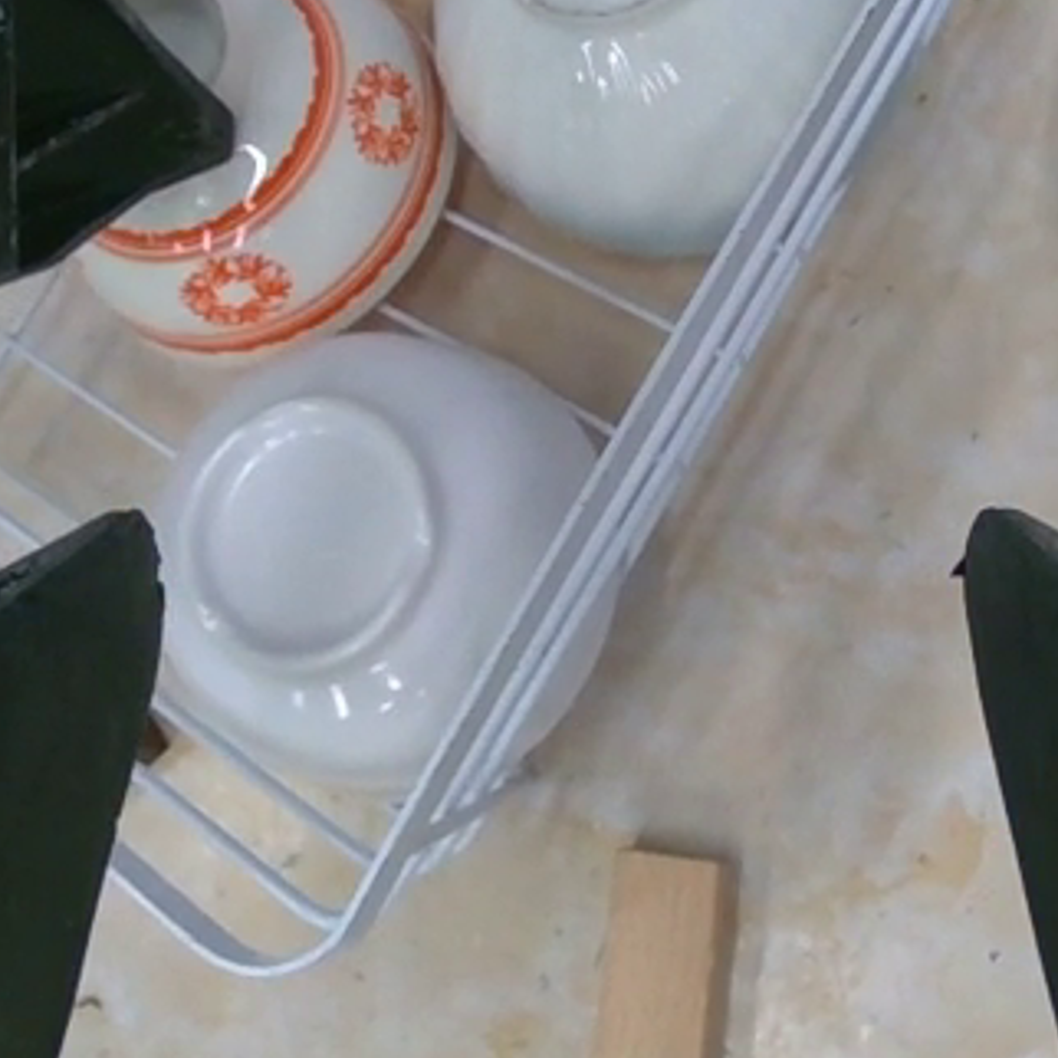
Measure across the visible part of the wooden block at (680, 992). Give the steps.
Actual span ≈ 2.7 cm
Endpoints: (603, 984), (724, 998)
Span in pixels = √((724 - 603)² + (998 - 984)²) = 122 px
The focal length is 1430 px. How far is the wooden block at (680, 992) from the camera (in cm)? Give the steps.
Distance from the camera = focal length · actual span / span in pixels = 1430 · 2.7 / 122 = 31.6 cm
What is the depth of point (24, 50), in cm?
26.5
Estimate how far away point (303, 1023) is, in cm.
34.7
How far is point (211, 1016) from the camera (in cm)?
35.5
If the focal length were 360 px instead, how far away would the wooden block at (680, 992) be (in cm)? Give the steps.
Distance from the camera = focal length · actual span / span in pixels = 360 · 2.7 / 122 = 8.0 cm
